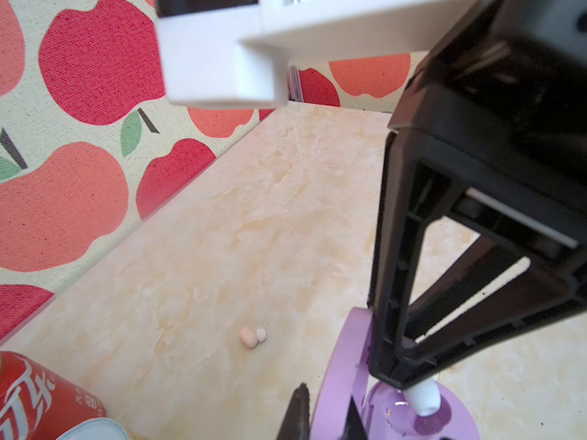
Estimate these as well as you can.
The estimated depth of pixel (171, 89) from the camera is 3.4 inches.
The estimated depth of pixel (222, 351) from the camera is 12.7 inches.
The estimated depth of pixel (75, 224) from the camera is 18.3 inches.
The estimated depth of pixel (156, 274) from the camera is 16.4 inches.
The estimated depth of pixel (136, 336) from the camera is 14.1 inches.
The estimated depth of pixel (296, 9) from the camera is 2.7 inches.
